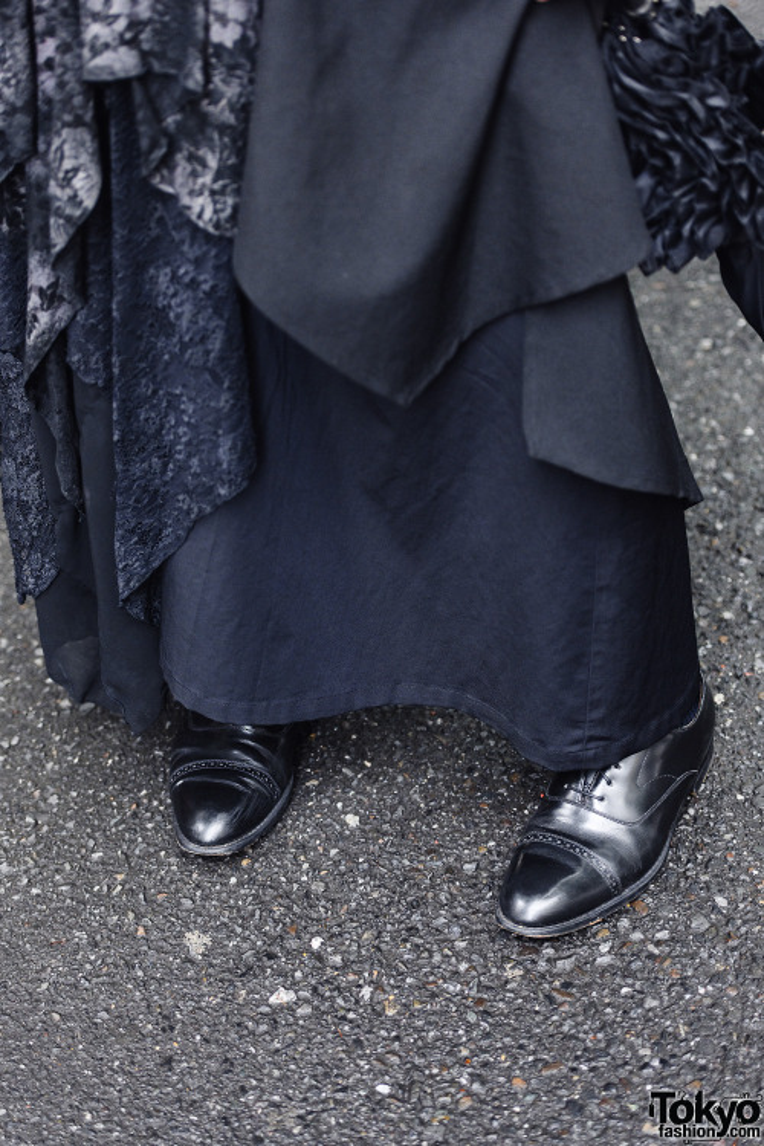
Along the viewing direction, how far away is the shoe sole at pixel column 622, row 894? Measure in meters. Return JSON.
Answer:
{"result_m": 1.46}
Depth to the black long skirt at pixel column 431, row 569, please. Measure in meters. Return JSON.
Answer:
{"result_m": 1.43}
i need the depth for the black leather shoe at pixel column 604, row 833
Measure in meters. Return JSON.
Answer:
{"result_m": 1.47}
Is the gap between the camera and the shoe toe cap at pixel column 550, row 891 smaller than 2 m? Return JSON.
Answer:
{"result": true}
In this picture, how far from the camera is the spot at pixel column 66, row 344? Measure in meters. Return JSON.
Answer:
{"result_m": 1.38}
i need the depth for the spot at pixel column 540, row 720
Measure in meters. Return JSON.
Answer:
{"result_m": 1.44}
Compute the norm of the vector from the shoe toe cap at pixel column 550, row 891 to the black leather shoe at pixel column 604, row 833. Measure in meters. Return JSON.
Answer:
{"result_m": 0.06}
Work out which of the spot at pixel column 532, row 640 and the spot at pixel column 405, row 170 is closer to the camera. Return JSON.
Answer:
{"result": "spot at pixel column 405, row 170"}
